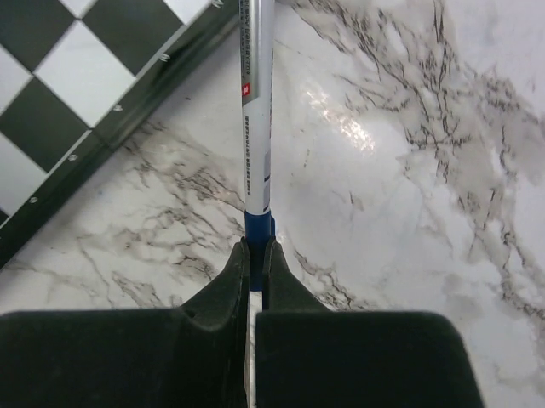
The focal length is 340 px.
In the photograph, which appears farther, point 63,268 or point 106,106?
point 63,268

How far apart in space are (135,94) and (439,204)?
18.5cm

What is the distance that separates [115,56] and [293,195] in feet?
0.392

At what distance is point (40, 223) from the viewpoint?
187 mm

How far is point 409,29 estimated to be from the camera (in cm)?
17.6

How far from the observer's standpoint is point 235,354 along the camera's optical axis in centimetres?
6.1

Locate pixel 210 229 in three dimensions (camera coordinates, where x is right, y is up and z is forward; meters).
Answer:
(-0.041, -0.015, 0.212)

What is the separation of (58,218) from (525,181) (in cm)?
29.2

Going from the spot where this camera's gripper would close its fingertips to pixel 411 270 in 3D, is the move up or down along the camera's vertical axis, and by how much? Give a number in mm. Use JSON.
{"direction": "down", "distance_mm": 24}

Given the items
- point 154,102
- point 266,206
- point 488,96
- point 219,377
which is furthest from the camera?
point 488,96

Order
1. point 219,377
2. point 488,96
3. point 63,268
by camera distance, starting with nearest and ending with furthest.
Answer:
point 219,377, point 488,96, point 63,268

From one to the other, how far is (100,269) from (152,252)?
0.127 feet

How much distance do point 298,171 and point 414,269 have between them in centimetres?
10.3

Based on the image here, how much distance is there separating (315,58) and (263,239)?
0.107m

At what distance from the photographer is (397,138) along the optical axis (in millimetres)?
194

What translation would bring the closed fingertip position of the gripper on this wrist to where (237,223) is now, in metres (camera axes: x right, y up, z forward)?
(-0.018, 0.008, 0.062)

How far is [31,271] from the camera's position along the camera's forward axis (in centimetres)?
22.1

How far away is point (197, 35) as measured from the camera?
15.7 cm

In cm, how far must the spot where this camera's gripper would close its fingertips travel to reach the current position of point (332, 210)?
7.4

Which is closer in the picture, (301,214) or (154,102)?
(154,102)

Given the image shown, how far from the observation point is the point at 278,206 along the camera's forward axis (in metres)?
0.207

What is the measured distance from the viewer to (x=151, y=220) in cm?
21.0

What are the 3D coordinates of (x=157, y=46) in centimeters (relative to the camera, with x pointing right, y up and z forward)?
(-5.6, 7.7, 15.9)

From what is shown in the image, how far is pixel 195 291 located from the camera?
22.6 centimetres

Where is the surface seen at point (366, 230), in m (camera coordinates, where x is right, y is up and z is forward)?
(0.058, -0.016, 0.212)

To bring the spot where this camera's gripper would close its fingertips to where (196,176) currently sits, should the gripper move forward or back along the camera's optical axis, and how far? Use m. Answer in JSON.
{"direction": "forward", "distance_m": 0.052}

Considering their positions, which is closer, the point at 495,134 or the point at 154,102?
the point at 154,102
